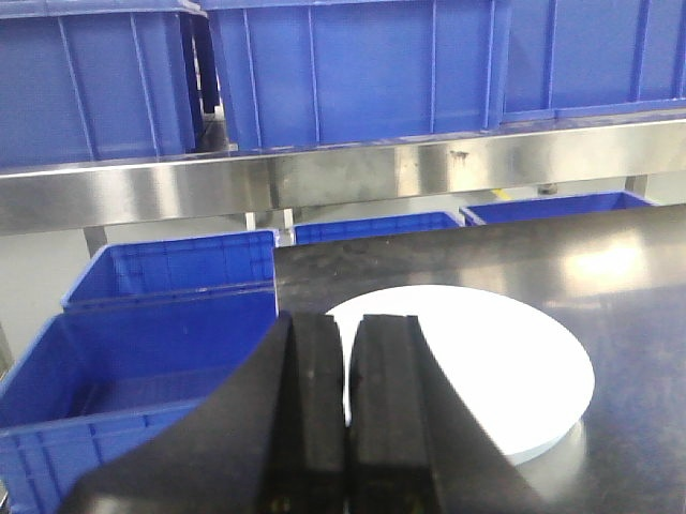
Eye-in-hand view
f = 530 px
the surface at (556,283) z-depth - 46 cm
proximity winner the surface at (39,195) vs the surface at (129,439) - the surface at (39,195)
camera range to the surface at (206,315) - 102 cm
camera-nearest of the surface at (388,473) and the surface at (450,343) - the surface at (388,473)
lens-to-surface at (322,455) distance - 8 cm
